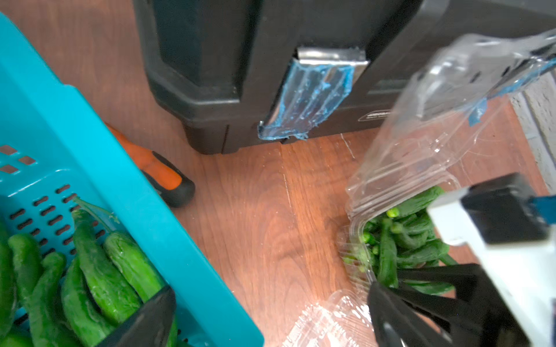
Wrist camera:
<question>So how far away from us is the spot at pixel 335,309 in this picture?</question>
<answer>The camera is 21.1 cm from the spot at pixel 335,309.</answer>
<question>At what distance from the camera does the spot at pixel 497,105 appear?</question>
<answer>About 40.6 cm from the camera.</answer>
<question>What is the true 3D distance from the spot at pixel 324,330 to the spot at pixel 335,309?</question>
<answer>2.2 cm</answer>
<question>How far away does the spot at pixel 372,266 sit from the point where this was shot?</question>
<answer>Its depth is about 21.1 cm.</answer>
